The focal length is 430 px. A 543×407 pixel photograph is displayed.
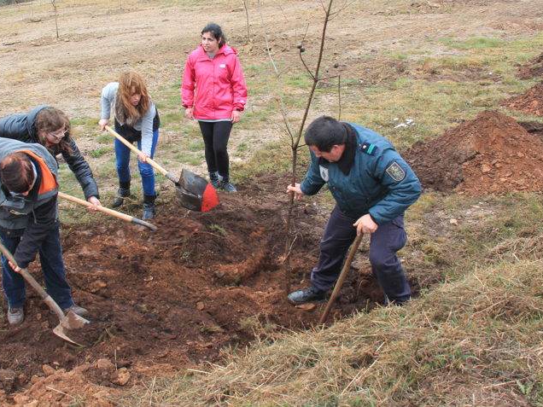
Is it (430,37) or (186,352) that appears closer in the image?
(186,352)

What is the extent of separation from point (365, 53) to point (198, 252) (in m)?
10.9

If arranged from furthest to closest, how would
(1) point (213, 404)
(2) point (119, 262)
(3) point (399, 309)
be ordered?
(2) point (119, 262) > (3) point (399, 309) > (1) point (213, 404)

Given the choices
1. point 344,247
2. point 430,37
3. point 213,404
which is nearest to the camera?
point 213,404

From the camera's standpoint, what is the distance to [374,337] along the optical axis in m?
2.50

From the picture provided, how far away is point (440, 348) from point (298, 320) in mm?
1338

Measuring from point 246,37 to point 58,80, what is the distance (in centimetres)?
674

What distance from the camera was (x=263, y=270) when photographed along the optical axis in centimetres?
416

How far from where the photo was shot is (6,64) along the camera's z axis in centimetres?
1270

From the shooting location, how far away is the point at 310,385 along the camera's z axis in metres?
2.22

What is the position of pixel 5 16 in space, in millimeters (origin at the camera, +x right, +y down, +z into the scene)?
(-14662, -10308, 23058)

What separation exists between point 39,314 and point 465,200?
455 cm

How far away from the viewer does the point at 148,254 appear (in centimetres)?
406

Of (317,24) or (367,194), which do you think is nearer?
(367,194)

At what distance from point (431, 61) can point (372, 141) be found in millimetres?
9986

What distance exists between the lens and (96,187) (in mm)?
3324

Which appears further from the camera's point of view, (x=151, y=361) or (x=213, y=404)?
(x=151, y=361)

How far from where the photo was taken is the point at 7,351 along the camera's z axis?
113 inches

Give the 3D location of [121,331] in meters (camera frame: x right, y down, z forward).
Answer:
(-1.12, 0.96, 3.15)

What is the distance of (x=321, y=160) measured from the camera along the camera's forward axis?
3014mm

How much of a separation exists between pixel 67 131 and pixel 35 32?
1819 cm

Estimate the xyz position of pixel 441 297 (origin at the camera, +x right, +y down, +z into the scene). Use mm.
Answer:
(1112, 614, 2810)

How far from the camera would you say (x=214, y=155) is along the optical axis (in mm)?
5296
